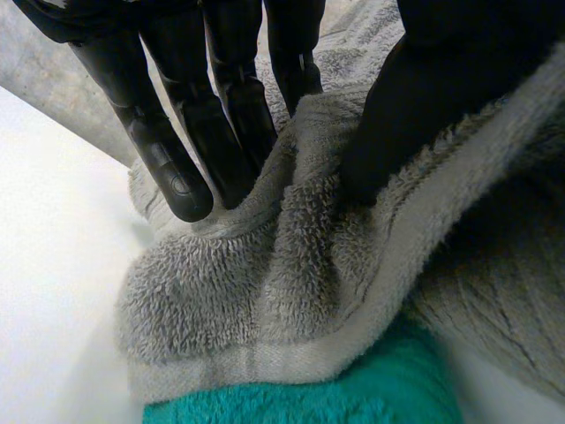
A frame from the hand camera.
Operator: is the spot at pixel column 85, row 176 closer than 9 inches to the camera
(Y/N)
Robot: N.
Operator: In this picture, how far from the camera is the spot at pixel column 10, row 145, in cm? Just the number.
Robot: 33.3
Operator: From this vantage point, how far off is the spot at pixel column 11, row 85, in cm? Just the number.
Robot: 41.9
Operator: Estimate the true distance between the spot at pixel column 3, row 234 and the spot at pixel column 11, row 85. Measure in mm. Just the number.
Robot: 275
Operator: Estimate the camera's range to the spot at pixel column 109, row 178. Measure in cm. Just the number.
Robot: 40.0
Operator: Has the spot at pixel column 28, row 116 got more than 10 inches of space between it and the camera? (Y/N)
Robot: Y.
